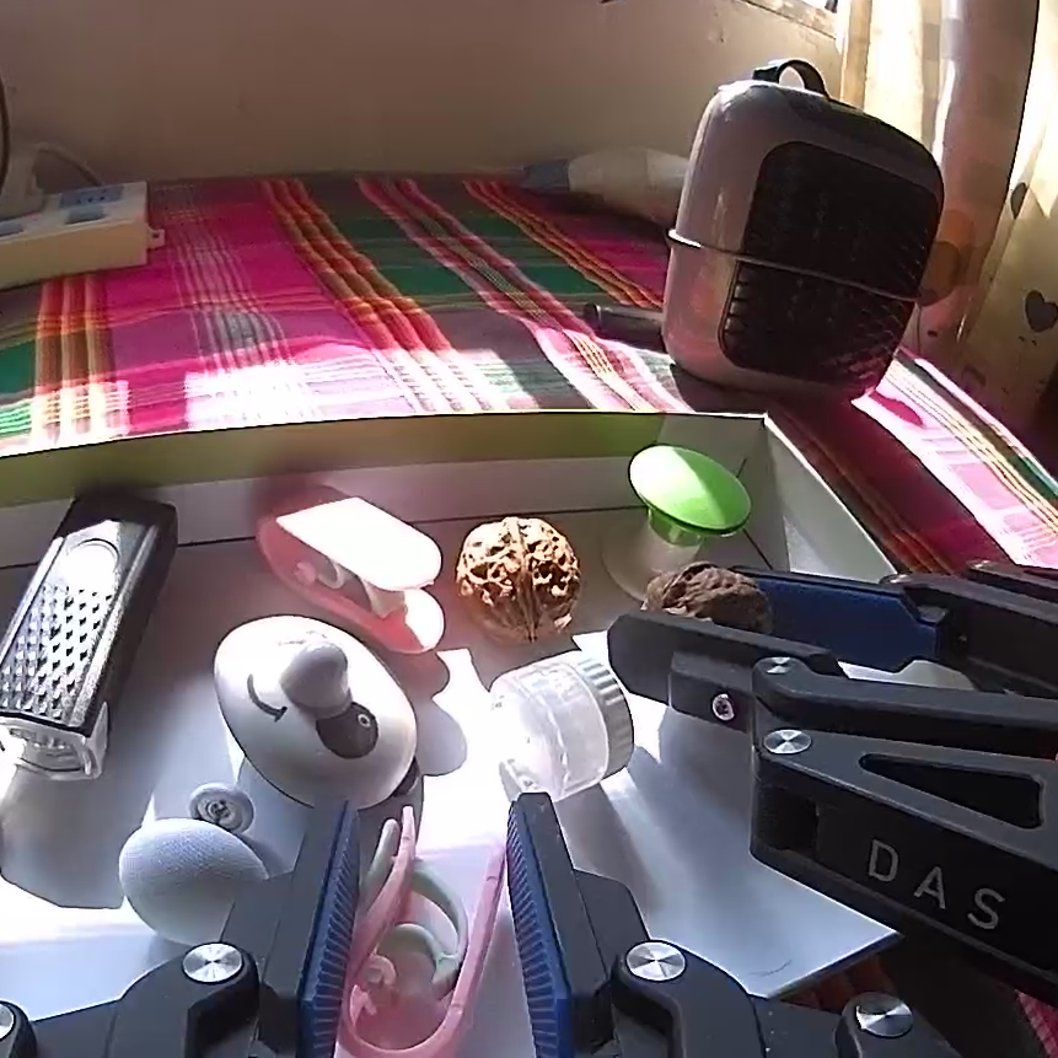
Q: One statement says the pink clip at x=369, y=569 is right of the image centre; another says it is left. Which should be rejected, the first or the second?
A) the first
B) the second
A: A
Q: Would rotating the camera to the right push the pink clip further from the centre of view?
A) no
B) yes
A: B
